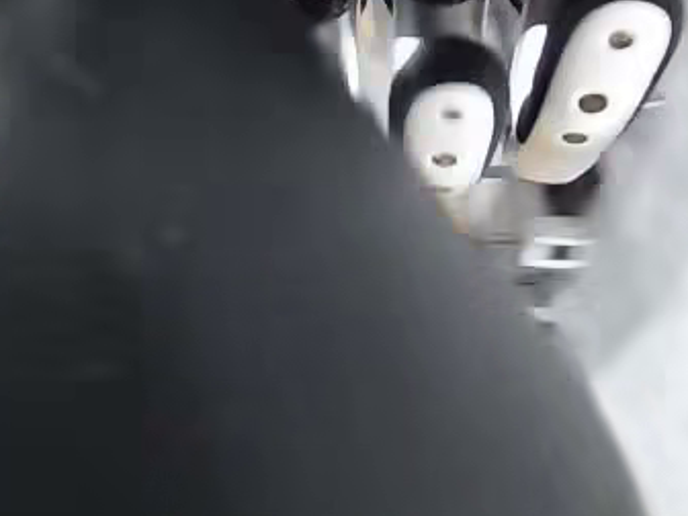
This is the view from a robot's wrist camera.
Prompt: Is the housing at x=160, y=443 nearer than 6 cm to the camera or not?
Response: yes

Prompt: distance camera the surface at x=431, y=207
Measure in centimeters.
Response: 6.4 cm

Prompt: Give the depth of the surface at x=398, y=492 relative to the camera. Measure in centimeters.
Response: 4.6 cm

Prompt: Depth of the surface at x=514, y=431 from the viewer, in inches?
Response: 2.1 in

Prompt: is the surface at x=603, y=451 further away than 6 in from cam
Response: no

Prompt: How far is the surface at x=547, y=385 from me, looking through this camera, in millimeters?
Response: 61 mm

